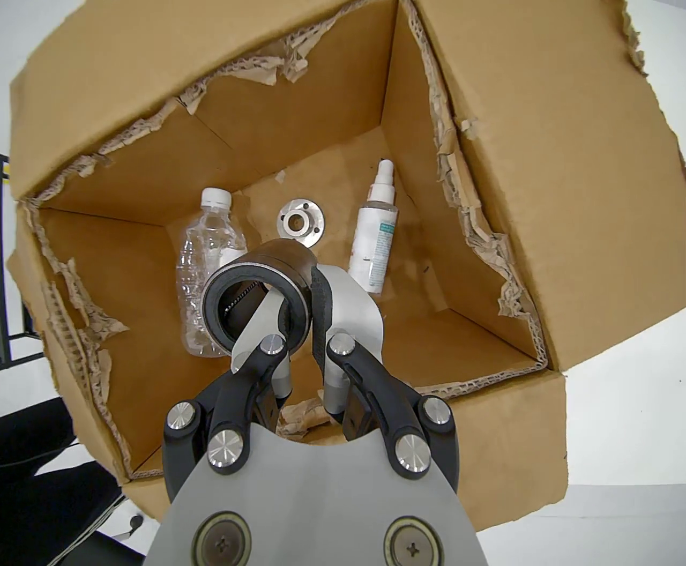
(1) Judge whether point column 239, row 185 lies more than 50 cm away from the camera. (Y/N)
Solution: N
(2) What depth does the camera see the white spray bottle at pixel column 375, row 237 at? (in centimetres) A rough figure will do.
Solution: 25 cm from the camera.
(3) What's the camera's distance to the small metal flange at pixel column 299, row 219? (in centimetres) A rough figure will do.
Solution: It's 30 cm away.
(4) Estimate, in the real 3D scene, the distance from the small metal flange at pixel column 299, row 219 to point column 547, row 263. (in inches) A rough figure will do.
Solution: Just about 9 in.
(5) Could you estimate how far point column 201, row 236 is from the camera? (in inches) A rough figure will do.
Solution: It's 11 in away.
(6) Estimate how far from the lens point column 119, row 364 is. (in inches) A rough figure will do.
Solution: The depth is 9 in.
